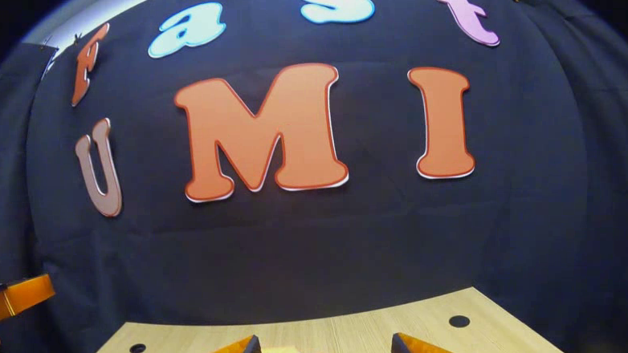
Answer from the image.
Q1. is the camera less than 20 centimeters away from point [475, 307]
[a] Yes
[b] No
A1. b

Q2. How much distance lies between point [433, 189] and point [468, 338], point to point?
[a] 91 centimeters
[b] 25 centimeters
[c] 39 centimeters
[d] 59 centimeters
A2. c

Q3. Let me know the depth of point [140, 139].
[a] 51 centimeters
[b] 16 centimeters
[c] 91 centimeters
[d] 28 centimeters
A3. a

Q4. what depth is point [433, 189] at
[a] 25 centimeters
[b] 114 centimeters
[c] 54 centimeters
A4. c

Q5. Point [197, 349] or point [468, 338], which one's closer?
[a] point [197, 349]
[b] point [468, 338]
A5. b

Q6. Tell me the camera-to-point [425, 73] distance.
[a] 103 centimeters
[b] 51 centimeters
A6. b

